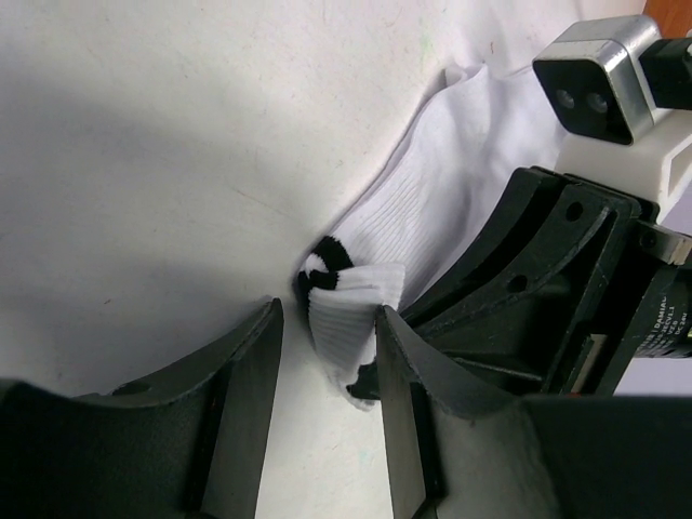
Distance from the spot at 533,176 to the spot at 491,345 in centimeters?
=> around 7.3 cm
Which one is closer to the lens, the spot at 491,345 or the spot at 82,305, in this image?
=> the spot at 82,305
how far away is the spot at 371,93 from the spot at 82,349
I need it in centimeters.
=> around 12.8 cm
